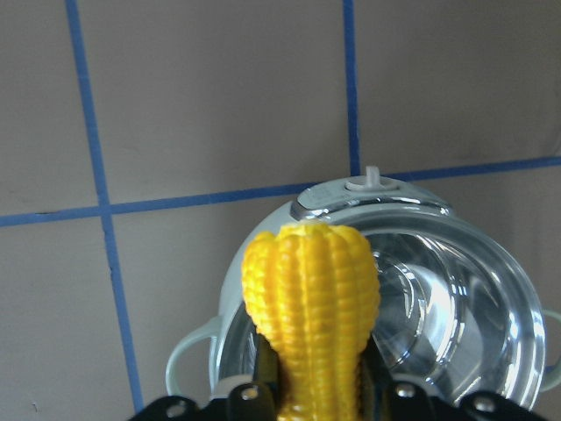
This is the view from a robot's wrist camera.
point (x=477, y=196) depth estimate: 16.1in
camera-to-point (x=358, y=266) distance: 5.7in
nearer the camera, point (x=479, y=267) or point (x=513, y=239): point (x=479, y=267)
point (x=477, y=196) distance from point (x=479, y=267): 5.5in
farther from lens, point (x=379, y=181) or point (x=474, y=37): point (x=474, y=37)
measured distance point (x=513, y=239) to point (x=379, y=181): 8.6in
